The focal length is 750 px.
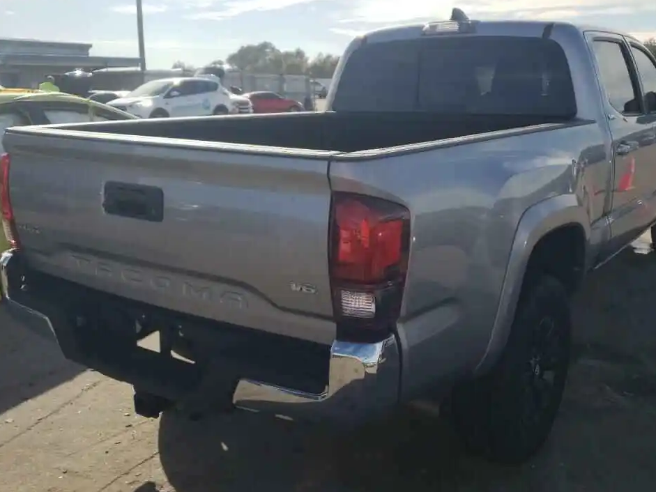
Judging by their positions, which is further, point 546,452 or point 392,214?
point 546,452

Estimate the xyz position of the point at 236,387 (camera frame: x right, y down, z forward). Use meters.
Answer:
(-0.31, 0.48, 2.54)

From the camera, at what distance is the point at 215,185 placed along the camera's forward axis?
8.27 feet

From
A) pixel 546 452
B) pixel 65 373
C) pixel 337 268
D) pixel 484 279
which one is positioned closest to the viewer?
pixel 337 268

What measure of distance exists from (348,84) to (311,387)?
2.97 metres

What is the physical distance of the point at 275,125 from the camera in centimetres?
459

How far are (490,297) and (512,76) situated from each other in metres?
1.97

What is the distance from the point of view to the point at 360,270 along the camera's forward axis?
2295 millimetres

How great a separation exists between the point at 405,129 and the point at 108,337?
2.22 meters

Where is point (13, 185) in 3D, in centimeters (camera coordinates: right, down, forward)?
(-134, -26, 326)

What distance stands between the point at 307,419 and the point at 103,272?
108cm

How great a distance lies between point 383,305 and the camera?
7.66 feet

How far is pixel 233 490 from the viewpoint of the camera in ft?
10.5

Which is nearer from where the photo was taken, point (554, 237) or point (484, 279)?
point (484, 279)

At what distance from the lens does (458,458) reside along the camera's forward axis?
3.42 meters

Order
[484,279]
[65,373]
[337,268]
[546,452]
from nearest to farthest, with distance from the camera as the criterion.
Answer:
[337,268], [484,279], [546,452], [65,373]

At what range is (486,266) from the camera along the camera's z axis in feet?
8.96

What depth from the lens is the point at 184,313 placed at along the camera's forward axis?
278cm

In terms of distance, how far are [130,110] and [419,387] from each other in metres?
18.1

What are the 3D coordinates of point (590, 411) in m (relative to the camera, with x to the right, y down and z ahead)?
(1.35, 0.85, 3.81)

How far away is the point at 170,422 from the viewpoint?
3849mm

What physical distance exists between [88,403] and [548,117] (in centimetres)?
295

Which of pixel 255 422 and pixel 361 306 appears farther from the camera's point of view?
pixel 255 422
